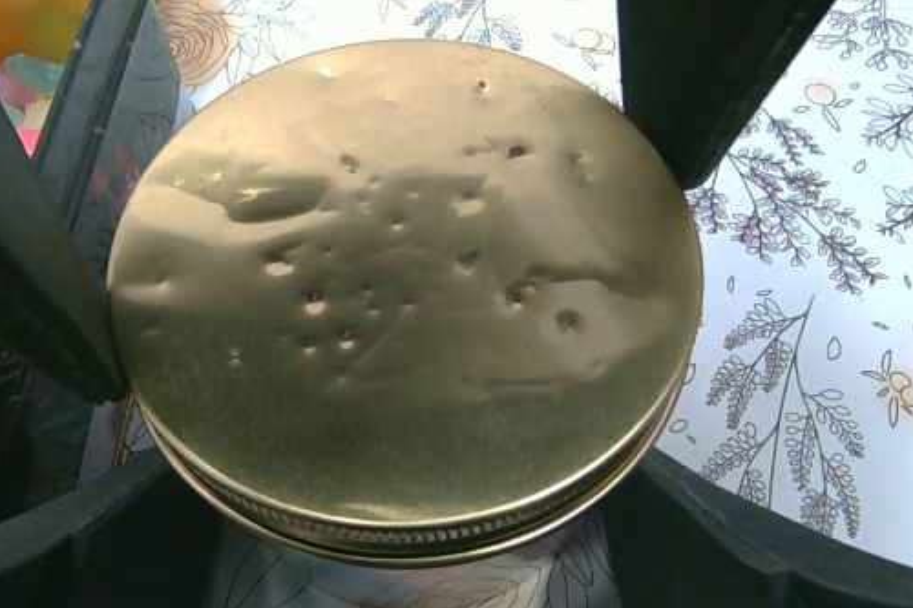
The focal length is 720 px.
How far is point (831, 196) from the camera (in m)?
0.188
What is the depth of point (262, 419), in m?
0.087
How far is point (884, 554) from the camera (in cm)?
14.4
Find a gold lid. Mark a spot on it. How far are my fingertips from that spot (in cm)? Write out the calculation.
Where the fingertips would meet: at (411, 442), depth ≈ 14.9 cm
Gold lid: at (406, 267), depth ≈ 9.5 cm
Ahead = object depth - fingertip depth = 9.5 - 14.9 = -5.4 cm
Right of the fingertips ≈ 0.0 cm
Down from the fingertips ≈ -3.0 cm
Distance = √(ahead² + right² + down²) = √((-5.4)² + 0.0² + (-3.0)²) = 6.2 cm
